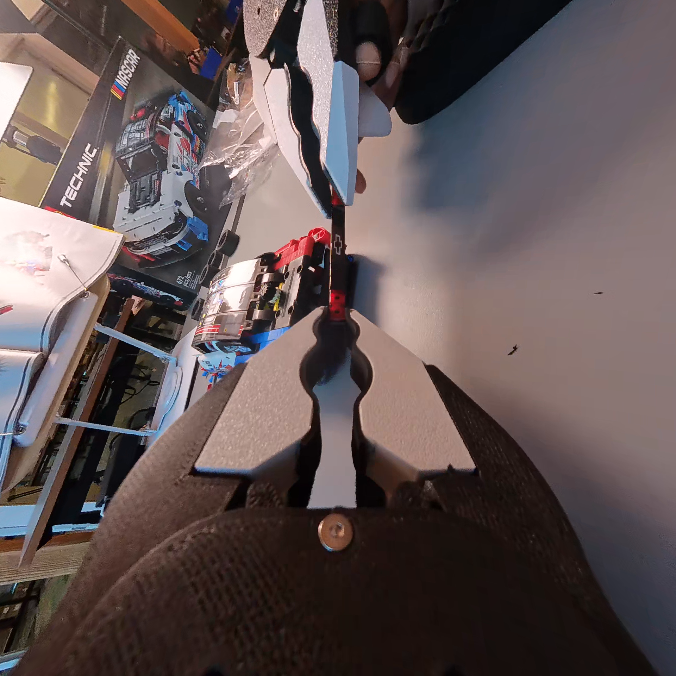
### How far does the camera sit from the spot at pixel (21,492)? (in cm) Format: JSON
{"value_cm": 283.8}

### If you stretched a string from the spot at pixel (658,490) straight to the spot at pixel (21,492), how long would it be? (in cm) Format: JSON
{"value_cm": 452.5}

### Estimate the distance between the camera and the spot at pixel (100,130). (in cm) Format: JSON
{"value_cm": 49.1}

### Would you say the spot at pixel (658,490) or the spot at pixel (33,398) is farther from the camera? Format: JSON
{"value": "spot at pixel (33,398)"}

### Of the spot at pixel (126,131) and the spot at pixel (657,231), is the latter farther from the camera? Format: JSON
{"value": false}

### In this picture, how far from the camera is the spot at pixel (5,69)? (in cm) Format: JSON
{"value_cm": 44.7}

